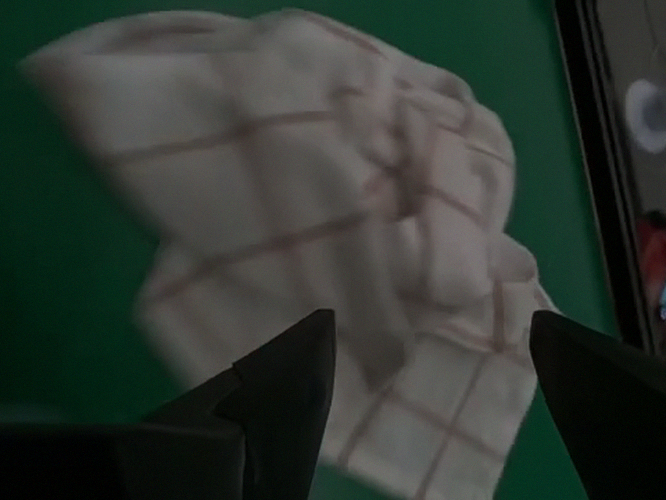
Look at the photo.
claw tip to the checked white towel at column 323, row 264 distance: 4.6 inches
